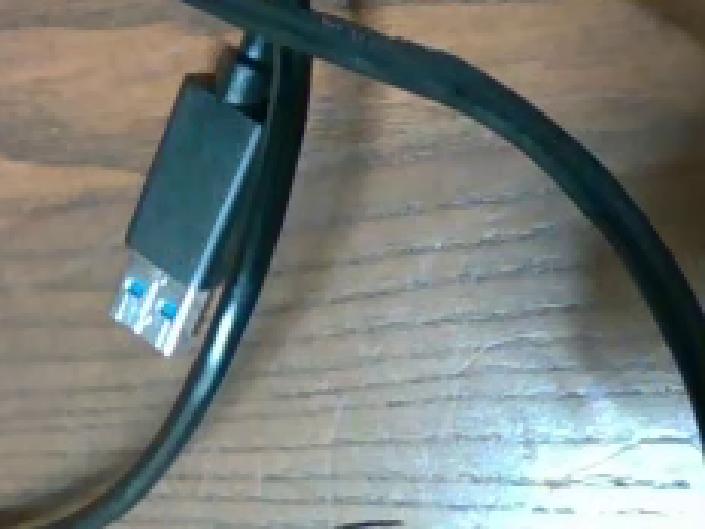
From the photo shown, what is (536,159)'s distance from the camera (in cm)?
12.2

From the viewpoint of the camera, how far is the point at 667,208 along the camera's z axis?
0.383ft

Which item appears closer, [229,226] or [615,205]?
[615,205]

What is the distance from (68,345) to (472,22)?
87mm

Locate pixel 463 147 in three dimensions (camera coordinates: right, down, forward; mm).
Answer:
(15, -15, 129)

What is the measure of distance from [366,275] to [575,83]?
0.04 meters

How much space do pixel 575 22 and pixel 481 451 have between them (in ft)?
0.19

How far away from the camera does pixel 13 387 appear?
17.8 centimetres

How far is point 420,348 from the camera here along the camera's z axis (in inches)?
5.41

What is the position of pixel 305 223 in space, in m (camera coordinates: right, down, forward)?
(-0.006, -0.006, 0.143)

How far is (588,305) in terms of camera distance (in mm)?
124

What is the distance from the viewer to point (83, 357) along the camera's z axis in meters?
0.17

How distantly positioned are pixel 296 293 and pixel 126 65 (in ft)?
0.14

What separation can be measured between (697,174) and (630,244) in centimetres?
1.2

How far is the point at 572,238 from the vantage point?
12.4 cm

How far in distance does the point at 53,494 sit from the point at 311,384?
58 mm

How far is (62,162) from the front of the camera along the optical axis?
164 mm

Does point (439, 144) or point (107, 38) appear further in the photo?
point (107, 38)

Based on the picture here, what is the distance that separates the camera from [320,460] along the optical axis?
0.490 ft

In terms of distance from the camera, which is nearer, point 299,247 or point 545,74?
point 545,74

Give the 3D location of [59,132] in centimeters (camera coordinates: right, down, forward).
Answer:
(-4.4, -2.0, 16.3)
